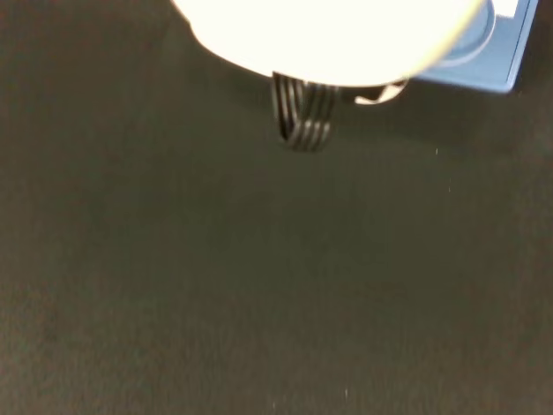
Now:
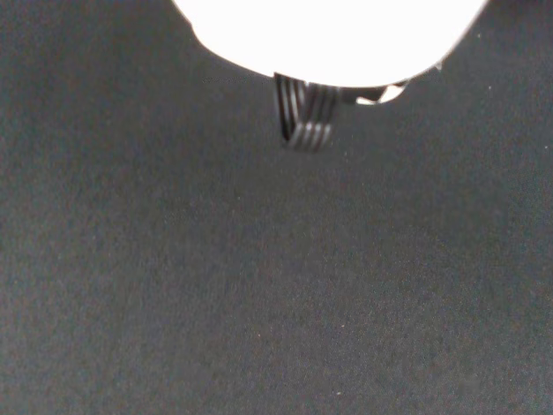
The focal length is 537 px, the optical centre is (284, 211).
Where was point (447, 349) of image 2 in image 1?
[436, 410]
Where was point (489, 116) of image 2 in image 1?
[450, 210]
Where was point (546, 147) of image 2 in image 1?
[499, 232]
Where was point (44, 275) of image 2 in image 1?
[89, 360]
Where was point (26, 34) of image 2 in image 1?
[82, 165]
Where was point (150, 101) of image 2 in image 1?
[179, 211]
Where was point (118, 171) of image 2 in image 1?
[153, 268]
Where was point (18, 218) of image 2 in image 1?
[69, 311]
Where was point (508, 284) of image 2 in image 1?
[482, 350]
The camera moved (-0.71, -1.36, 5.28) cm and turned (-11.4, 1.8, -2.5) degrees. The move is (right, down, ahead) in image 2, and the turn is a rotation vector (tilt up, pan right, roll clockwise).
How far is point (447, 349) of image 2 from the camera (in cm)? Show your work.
Same point in image 1: (436, 410)
Lens distortion: small
With the camera's turn undone = (436, 410) rotated by (11.4, -1.8, 2.5) degrees = (405, 300)
Shift in y = 300 - 349 = -49 px
Pixels from centre = 300 - 211 = 89 px
Depth = (focal length * move down - pixels from centre * move ahead) / shift = (537 * (-1.36) - 89 * 5.28) / (-49) = (-730.32 - 469.92) / (-49) = -1200.24 / (-49) = 24.5 cm
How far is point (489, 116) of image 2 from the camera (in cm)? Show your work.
Same point in image 1: (450, 210)
Lens distortion: small
With the camera's turn undone = (450, 210) rotated by (11.4, -1.8, 2.5) degrees = (437, 109)
Shift in x = 437 - 489 = -52 px
Pixels from centre = 437 - 284 = 153 px
Depth = (focal length * move right - pixels from centre * move ahead) / shift = (537 * (-0.71) - 153 * 5.28) / (-52) = (-381.27 - 807.84) / (-52) = -1189.11 / (-52) = 22.9 cm
